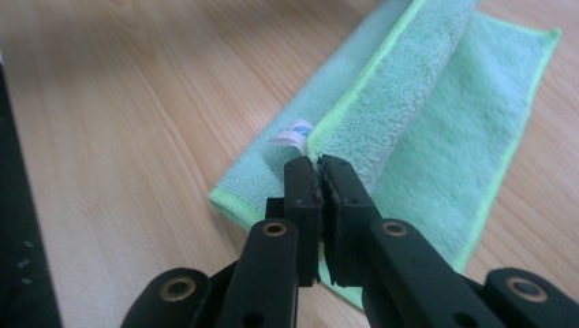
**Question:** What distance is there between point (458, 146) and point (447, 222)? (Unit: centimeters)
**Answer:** 5.1 cm.

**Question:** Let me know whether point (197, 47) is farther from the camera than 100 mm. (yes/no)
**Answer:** Yes.

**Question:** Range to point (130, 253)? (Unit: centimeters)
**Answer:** 15.5 cm.

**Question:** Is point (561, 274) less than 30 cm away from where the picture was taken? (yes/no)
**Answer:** Yes.

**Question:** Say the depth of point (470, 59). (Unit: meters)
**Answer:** 0.208 m.

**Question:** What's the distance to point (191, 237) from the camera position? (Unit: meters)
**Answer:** 0.158 m.

